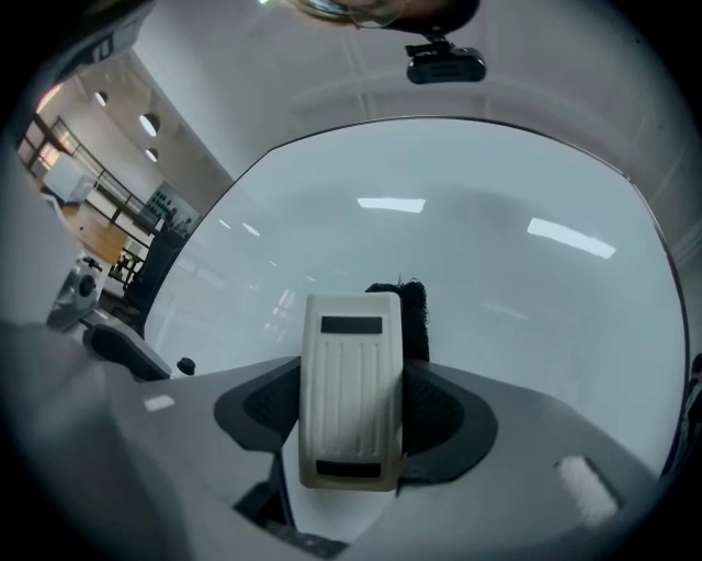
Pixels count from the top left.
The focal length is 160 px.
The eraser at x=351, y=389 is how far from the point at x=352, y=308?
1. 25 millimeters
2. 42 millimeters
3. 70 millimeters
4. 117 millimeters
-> 2.
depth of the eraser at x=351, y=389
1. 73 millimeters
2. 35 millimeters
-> 1.
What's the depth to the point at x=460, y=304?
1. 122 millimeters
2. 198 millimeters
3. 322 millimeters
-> 1.
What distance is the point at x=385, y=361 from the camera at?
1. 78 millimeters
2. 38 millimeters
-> 1.
